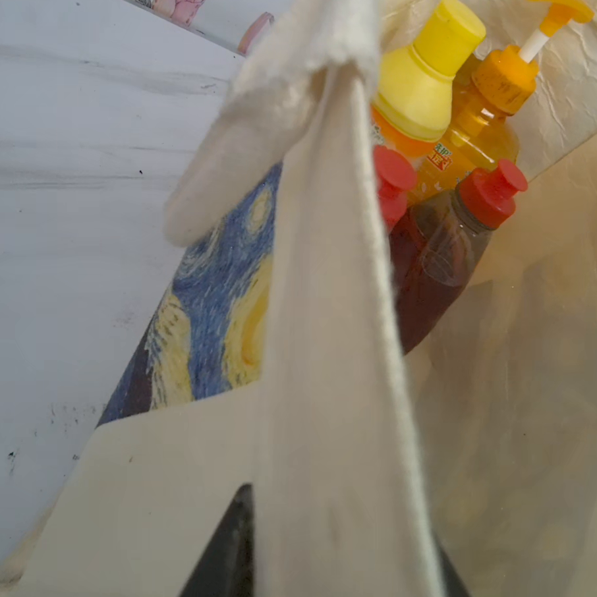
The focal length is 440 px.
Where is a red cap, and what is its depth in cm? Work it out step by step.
Location: (487, 189)
Edge pixels: (470, 213), (518, 168)
Size in pixels = √((518 - 470)² + (213 - 168)²) = 66 px
True size ≈ 3.1 cm
Distance = focal length × true size / size in pixels = 440 × 3.1 / 66 = 20.7 cm
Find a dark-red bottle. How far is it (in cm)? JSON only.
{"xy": [439, 238], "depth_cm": 23.7}
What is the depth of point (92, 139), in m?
0.374
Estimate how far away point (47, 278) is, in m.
0.298
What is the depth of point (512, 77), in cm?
25.1
